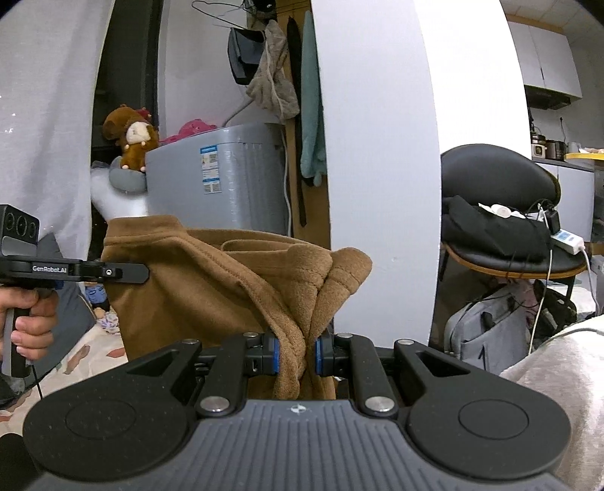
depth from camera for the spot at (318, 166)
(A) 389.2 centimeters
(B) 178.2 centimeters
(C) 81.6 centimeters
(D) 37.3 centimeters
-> (C) 81.6 centimeters
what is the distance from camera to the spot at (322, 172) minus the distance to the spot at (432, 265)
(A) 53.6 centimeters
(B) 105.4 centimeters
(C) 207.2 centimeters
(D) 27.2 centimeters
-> (D) 27.2 centimeters
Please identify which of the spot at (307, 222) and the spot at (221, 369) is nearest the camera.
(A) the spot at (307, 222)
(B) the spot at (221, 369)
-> (B) the spot at (221, 369)
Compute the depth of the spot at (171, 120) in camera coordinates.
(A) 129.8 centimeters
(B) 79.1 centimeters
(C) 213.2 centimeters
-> (A) 129.8 centimeters
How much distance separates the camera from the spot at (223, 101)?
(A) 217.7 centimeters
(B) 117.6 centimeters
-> (B) 117.6 centimeters
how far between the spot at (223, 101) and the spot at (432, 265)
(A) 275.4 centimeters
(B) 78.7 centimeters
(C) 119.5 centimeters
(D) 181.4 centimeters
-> (C) 119.5 centimeters
